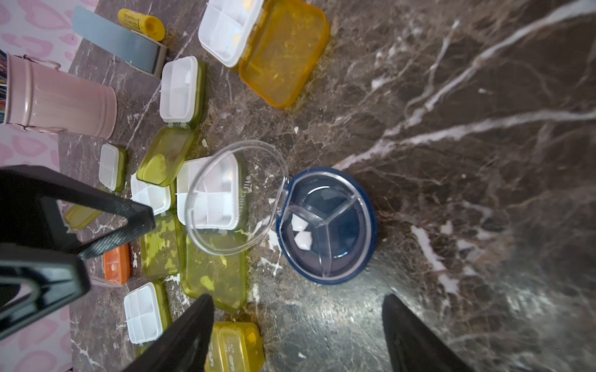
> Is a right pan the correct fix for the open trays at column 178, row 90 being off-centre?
No.
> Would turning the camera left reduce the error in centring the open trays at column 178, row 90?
Yes.
